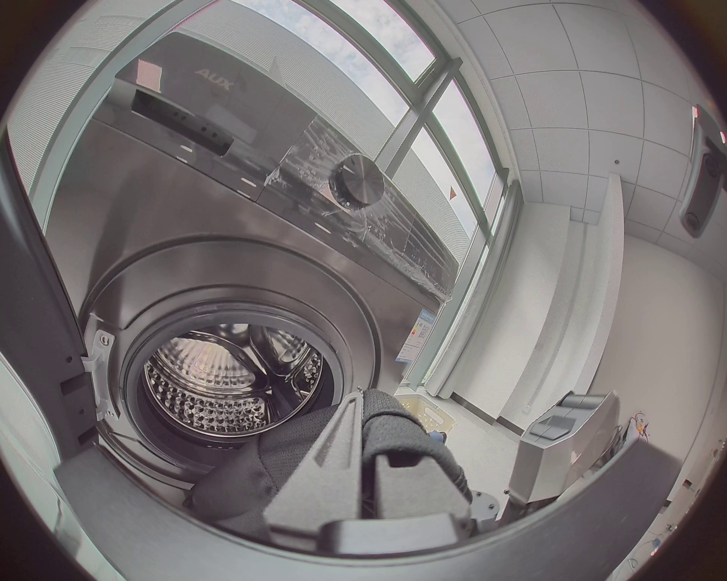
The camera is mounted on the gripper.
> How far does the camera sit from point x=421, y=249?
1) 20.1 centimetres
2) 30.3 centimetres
2
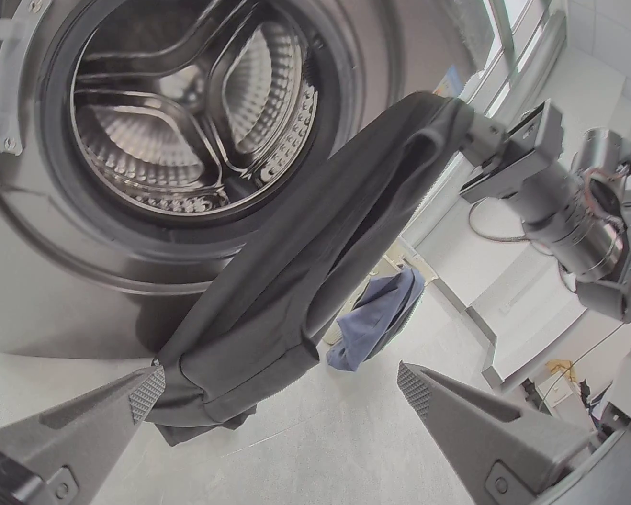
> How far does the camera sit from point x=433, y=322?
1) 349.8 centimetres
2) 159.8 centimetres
2
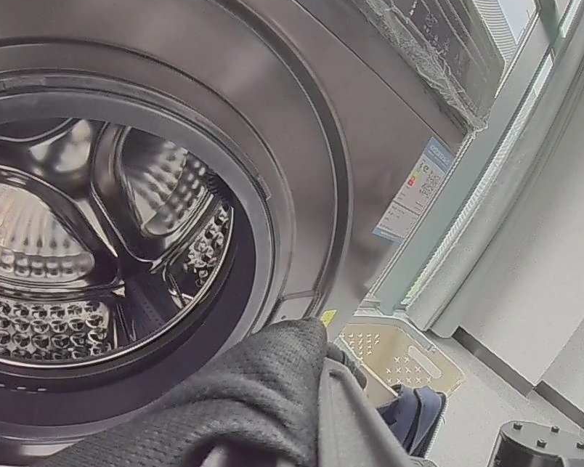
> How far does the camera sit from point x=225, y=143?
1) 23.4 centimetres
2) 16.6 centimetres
1
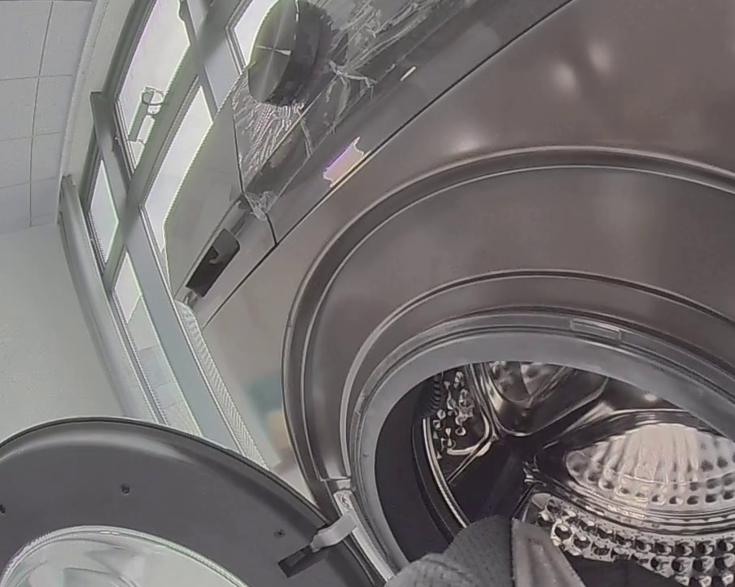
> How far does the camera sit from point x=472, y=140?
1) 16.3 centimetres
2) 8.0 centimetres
1
